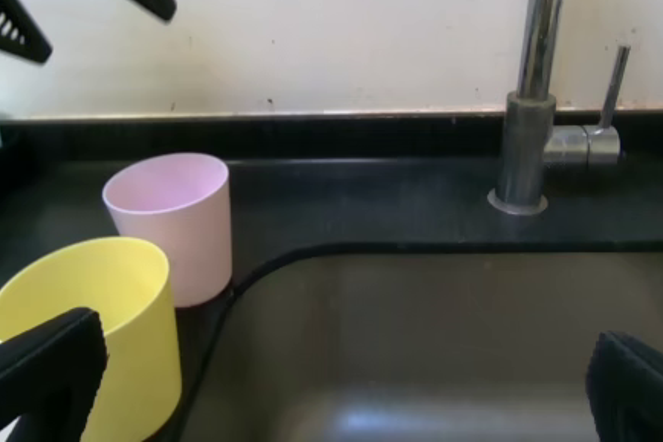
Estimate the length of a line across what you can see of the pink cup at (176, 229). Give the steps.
True size ~ 6.4 cm
Opposite edges: (119, 232), (229, 228)
Size in the image = sqrt((229 - 119)**2 + (232 - 228)**2) = 110 px
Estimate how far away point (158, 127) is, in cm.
49.3
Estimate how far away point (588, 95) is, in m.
0.478
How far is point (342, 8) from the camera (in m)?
0.452
